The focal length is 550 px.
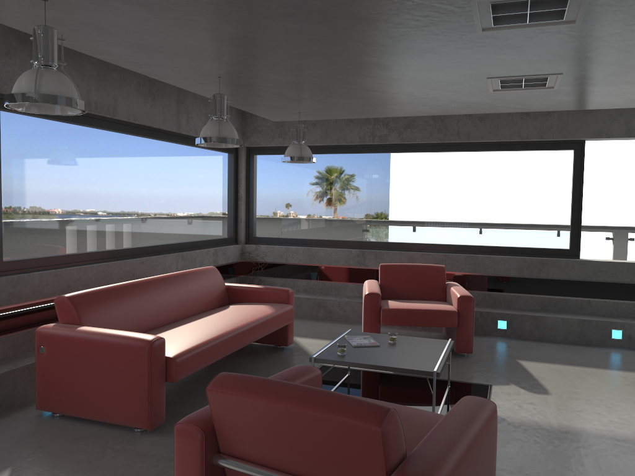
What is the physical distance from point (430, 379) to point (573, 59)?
296cm

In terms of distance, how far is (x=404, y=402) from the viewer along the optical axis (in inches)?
177

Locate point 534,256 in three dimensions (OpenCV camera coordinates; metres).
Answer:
(2.81, 0.24, 7.11)

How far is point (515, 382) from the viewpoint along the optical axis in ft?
16.6

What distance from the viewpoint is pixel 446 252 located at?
749 cm

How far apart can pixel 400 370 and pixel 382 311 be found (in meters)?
1.85

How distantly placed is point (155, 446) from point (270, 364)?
77.3 inches

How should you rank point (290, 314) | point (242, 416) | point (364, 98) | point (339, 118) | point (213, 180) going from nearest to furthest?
1. point (242, 416)
2. point (364, 98)
3. point (290, 314)
4. point (339, 118)
5. point (213, 180)

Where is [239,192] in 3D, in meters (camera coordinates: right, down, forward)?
(-1.18, -0.69, 8.37)

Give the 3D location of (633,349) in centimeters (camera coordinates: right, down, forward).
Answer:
(363, 128, 632)

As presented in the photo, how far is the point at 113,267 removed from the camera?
18.7 ft

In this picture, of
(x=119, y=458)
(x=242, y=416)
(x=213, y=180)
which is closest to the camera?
(x=242, y=416)

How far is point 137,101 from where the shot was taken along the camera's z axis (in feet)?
19.6

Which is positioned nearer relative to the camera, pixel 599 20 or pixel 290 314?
pixel 599 20

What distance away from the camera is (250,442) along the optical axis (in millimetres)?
2264

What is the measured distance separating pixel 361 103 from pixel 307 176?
8.83 ft

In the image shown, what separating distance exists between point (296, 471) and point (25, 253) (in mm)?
3728

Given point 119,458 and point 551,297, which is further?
point 551,297

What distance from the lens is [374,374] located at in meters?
5.24

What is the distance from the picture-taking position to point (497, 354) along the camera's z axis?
598 centimetres

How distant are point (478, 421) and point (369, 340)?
7.70 feet

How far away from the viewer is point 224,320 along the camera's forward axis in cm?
505
